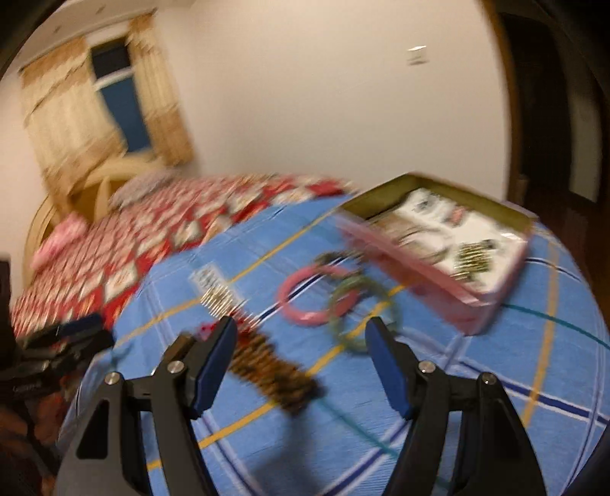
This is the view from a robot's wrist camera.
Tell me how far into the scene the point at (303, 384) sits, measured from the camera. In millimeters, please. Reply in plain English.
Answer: 141 millimetres.
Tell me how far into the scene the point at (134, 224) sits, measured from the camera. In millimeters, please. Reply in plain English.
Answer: 772 millimetres.
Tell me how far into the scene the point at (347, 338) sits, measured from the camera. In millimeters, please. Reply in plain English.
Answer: 162 millimetres.
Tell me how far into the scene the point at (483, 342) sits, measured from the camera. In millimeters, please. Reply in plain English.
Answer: 130 millimetres.
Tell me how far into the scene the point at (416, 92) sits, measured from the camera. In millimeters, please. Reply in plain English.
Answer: 855 millimetres.
